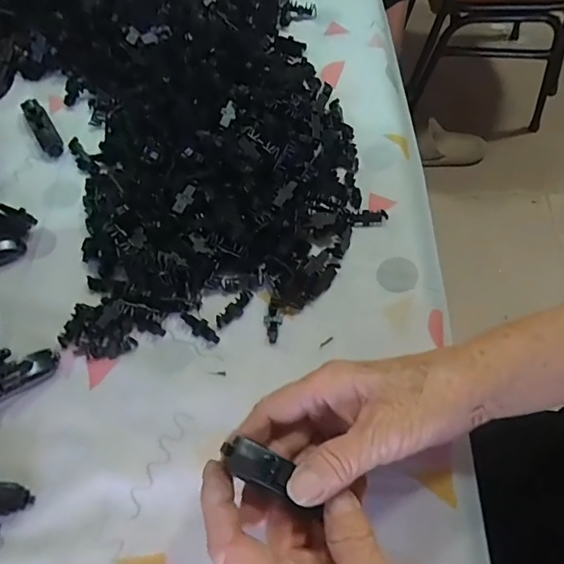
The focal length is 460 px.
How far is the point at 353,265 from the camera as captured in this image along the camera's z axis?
1.225ft

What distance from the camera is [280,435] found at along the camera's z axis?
0.258 meters

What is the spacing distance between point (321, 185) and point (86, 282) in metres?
0.209

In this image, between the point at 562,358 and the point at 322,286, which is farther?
the point at 322,286

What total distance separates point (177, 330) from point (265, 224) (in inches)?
4.20

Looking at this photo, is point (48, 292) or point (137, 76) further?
point (137, 76)

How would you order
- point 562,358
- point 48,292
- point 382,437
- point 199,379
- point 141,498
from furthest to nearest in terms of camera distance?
point 48,292
point 199,379
point 141,498
point 562,358
point 382,437

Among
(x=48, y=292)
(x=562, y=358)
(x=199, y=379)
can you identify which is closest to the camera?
(x=562, y=358)

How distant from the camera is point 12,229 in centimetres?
40.3

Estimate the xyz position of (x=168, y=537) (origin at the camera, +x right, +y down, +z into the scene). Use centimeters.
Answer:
(-7.1, 16.1, 29.6)

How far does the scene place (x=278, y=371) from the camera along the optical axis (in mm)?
338

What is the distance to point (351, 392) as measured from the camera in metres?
0.243

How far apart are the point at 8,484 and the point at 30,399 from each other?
0.183 ft

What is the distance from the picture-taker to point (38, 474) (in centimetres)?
32.0

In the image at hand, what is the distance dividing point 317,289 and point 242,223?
0.081 m

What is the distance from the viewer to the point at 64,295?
0.378 m

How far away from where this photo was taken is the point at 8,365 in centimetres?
33.7

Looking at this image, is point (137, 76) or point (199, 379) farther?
point (137, 76)

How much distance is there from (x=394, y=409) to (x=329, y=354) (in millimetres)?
117

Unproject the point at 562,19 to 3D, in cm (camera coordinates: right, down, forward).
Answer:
(57.2, -53.5, 91.0)

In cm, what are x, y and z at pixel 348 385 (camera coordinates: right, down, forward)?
(3.5, 5.5, 24.3)

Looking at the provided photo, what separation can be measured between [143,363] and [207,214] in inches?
4.91

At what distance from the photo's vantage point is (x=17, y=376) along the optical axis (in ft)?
1.101
